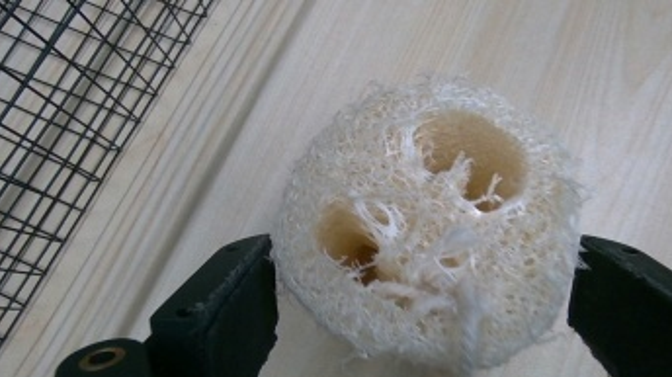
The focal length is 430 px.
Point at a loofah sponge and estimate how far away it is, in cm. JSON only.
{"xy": [424, 237], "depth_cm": 8.1}
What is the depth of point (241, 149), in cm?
16.8
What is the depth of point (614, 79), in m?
0.177
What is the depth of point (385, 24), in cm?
18.1
